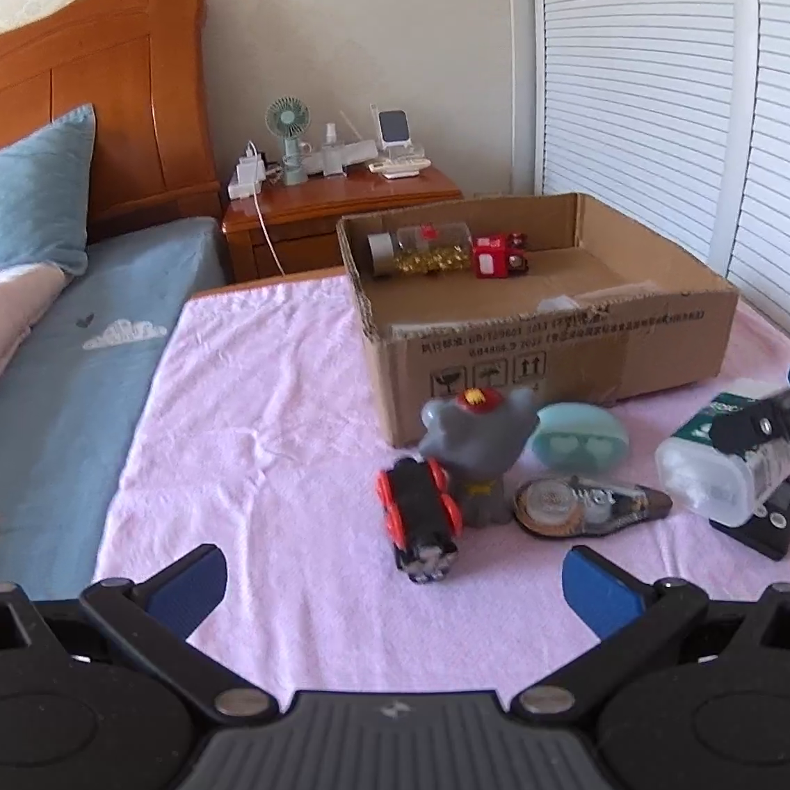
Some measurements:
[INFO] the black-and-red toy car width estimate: 1.2 inches
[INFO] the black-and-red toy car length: 2.3 inches
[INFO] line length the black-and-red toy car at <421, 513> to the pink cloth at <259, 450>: 5.5 inches
